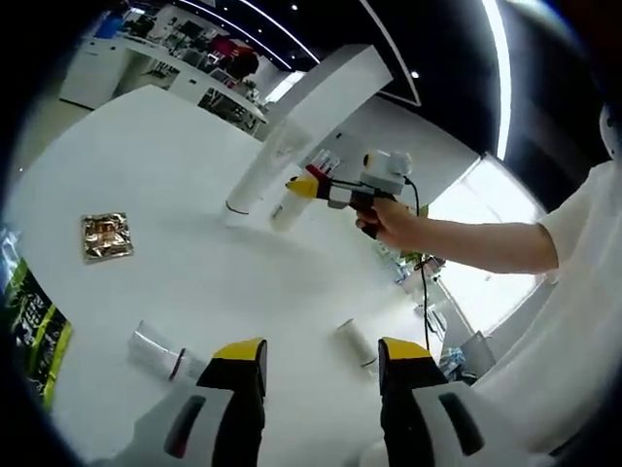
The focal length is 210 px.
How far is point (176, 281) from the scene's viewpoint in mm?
176

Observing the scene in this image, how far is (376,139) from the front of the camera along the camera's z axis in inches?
113.37

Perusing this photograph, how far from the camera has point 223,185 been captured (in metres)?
0.37

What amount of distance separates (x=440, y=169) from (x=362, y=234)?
2071 mm

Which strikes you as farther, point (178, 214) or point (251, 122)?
point (251, 122)

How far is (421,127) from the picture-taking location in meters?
2.50

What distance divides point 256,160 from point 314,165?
101 millimetres

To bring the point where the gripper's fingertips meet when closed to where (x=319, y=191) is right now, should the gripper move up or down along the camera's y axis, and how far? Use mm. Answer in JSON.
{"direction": "up", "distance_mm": 134}

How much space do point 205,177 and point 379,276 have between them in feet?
2.21

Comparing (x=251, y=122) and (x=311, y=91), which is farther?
(x=251, y=122)

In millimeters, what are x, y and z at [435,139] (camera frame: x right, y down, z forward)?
(1693, -1565, 2352)

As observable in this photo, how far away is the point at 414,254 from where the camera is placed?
1003mm

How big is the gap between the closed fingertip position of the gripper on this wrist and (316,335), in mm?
180

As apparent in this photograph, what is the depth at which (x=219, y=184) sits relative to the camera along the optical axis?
36.4cm

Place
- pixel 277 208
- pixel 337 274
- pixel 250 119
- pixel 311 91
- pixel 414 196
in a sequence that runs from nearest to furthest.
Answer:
pixel 277 208
pixel 337 274
pixel 311 91
pixel 414 196
pixel 250 119

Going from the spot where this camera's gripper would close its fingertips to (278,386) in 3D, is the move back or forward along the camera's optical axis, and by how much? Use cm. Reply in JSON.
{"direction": "forward", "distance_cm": 5.5}

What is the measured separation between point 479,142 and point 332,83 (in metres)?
2.15

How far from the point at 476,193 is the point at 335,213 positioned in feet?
7.32

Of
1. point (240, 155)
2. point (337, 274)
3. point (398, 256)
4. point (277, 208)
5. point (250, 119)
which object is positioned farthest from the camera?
point (250, 119)

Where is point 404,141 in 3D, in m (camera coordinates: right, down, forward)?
(1.281, -1.589, 2.620)

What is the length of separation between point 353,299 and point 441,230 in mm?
262

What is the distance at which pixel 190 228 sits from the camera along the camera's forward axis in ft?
0.78

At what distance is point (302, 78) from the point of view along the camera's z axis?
2.24 m

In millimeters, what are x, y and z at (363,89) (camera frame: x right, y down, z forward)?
(604, -2165, 2160)

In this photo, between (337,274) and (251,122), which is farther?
(251,122)

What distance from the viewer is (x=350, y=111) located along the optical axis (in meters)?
2.40

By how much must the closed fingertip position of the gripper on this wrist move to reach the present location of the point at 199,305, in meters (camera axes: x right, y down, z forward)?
(-0.122, 0.010, 0.057)
